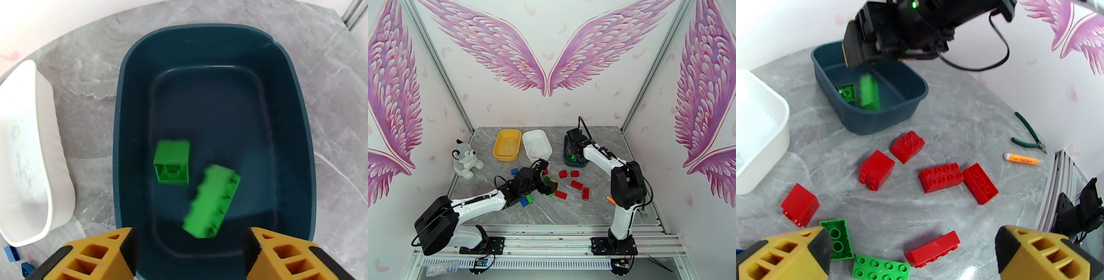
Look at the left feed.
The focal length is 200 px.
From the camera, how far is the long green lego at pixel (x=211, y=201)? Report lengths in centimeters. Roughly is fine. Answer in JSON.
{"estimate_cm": 16}
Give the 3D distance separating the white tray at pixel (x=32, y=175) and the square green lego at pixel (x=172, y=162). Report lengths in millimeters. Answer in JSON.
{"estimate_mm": 225}
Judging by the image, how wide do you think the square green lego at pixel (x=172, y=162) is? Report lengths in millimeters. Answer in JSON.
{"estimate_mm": 31}
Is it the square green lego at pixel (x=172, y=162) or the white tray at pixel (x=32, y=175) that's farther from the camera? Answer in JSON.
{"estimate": "white tray"}
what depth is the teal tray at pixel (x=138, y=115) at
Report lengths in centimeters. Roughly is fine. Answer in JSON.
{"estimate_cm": 19}
